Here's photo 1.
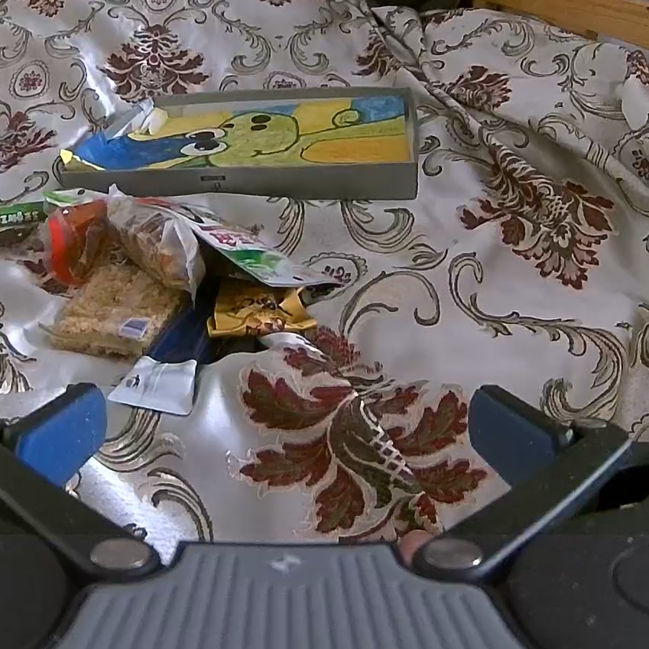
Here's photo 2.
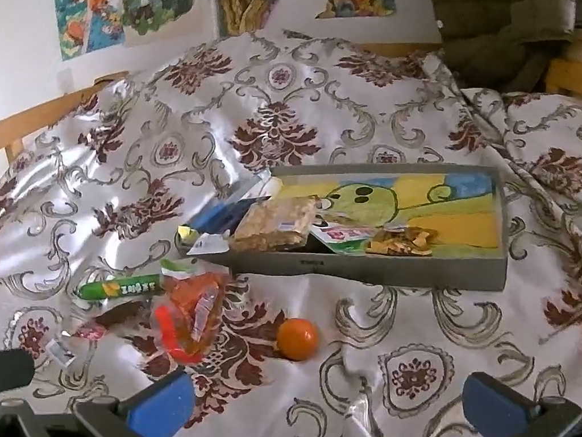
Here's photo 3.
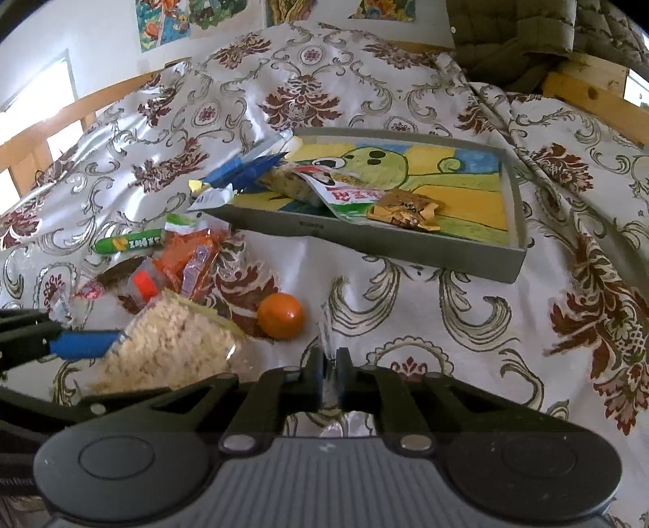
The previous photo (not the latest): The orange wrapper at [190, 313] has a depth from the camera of 0.365 metres.
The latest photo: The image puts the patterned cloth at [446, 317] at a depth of 0.206 metres.
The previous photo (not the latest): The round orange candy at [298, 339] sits 0.338 metres from the camera.
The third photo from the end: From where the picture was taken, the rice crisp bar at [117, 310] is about 0.367 metres away.
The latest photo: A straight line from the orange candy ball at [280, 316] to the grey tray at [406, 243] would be 0.111 metres long.
